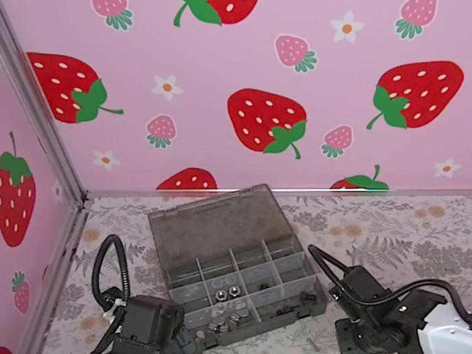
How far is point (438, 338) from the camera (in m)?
0.591
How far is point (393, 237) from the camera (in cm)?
115.4
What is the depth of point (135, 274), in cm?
108.4
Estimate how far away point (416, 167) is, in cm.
121.7
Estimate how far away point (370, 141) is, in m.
1.155
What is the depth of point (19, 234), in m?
1.025
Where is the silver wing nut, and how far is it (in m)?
(219, 327), 0.982 m
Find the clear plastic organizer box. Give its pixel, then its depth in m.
(238, 267), 1.022 m
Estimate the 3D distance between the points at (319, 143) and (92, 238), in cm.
57.1
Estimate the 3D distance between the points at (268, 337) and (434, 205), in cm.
53.6
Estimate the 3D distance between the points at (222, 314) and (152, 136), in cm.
45.4
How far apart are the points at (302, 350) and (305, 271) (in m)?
0.178
